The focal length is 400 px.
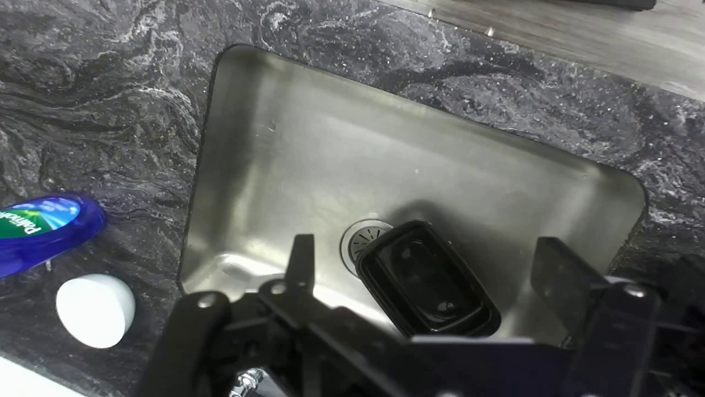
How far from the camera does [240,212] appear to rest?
0.711 m

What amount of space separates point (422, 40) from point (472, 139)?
0.660 feet

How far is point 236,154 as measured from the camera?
667mm

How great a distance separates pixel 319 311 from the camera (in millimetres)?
98

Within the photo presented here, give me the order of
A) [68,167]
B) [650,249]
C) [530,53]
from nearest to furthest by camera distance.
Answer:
[530,53] → [650,249] → [68,167]

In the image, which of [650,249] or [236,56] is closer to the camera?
[650,249]

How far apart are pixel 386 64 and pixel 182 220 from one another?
0.360 metres

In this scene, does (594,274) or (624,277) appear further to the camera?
(624,277)

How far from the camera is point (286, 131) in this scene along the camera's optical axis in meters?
0.647

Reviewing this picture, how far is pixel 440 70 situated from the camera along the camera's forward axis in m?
0.437

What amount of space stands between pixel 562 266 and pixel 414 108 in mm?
474

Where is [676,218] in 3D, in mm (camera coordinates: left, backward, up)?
(-352, -439, -19)

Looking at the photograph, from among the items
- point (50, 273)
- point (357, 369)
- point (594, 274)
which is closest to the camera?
point (357, 369)

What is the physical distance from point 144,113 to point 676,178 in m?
0.634

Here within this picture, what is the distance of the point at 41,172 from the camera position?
23.76 inches

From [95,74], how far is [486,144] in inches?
21.28

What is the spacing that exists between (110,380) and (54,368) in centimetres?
10.4

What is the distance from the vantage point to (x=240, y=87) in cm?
58.7

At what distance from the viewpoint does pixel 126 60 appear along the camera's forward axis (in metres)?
0.518

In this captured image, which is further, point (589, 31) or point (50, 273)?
point (50, 273)

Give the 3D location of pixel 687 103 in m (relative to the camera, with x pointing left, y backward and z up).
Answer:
(-0.336, -0.406, 0.097)

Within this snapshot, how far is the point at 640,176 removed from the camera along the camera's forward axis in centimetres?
43.4

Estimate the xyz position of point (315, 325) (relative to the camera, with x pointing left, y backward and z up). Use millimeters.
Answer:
(8, -92, -28)
